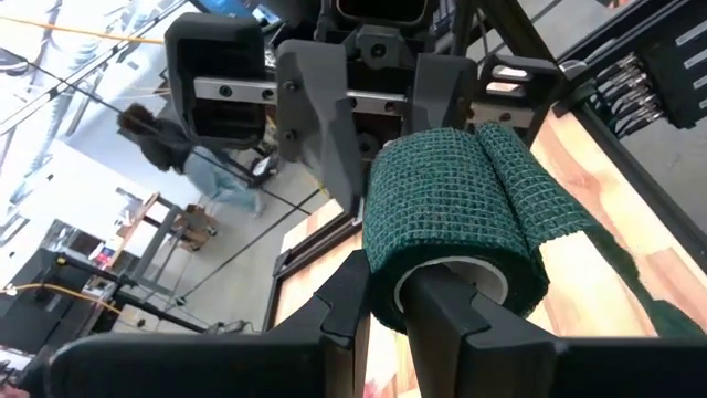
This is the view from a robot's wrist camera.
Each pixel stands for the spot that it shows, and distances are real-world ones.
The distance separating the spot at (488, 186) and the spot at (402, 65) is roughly 10.9 cm.
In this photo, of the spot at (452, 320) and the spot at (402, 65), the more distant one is the spot at (402, 65).
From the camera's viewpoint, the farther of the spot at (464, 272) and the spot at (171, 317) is the spot at (171, 317).
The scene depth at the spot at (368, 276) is 8.3 cm.
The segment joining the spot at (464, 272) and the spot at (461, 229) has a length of 1.5 cm.
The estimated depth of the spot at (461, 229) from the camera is 8.3 cm.
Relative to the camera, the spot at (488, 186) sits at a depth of 9.2 cm.
